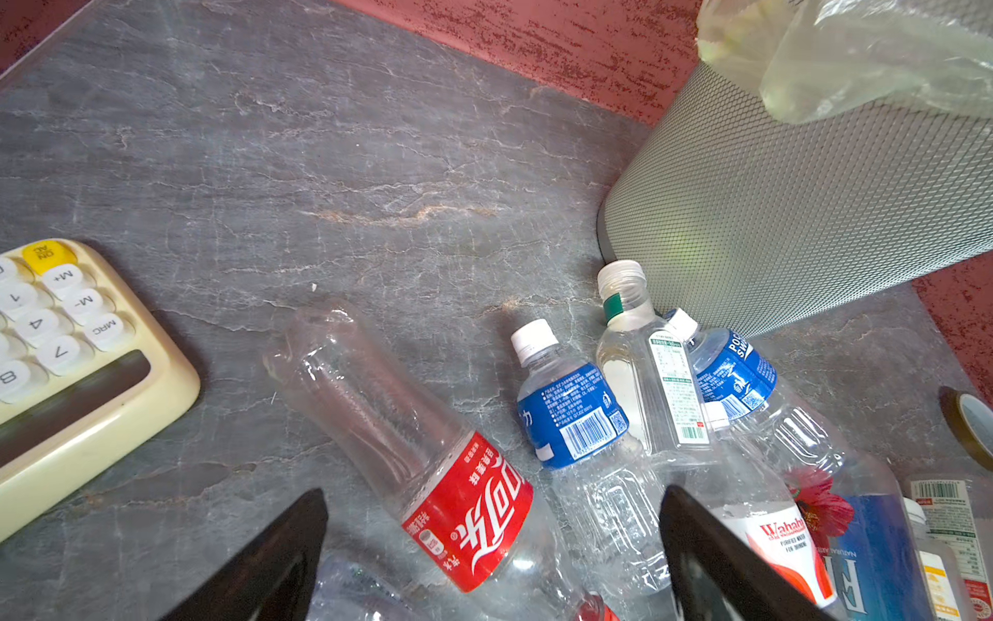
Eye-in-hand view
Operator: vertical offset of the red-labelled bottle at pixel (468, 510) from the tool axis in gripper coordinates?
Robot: Down: 7.2 centimetres
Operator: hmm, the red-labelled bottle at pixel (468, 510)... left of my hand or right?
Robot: Left
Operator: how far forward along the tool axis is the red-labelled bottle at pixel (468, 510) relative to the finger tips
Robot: About 5.1 centimetres
